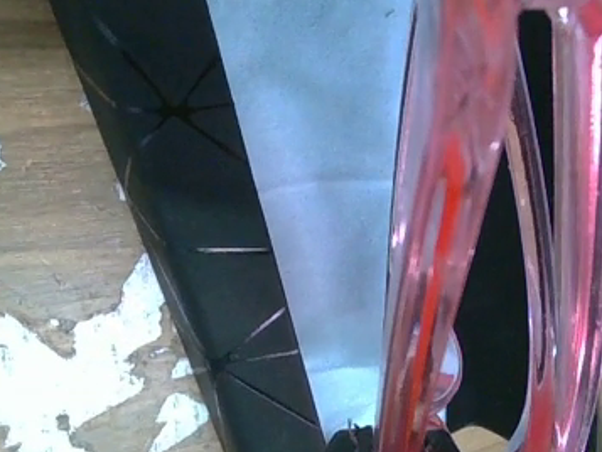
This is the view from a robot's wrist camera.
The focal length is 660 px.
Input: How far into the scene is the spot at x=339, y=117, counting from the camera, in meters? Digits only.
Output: 0.15
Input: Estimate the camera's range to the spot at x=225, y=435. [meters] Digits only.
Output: 0.15
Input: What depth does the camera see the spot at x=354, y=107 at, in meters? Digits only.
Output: 0.15
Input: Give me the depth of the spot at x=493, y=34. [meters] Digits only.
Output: 0.06
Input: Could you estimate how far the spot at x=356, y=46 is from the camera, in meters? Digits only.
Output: 0.14
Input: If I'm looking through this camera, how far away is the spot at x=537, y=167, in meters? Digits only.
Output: 0.09
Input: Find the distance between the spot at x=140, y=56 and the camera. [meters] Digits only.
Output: 0.11
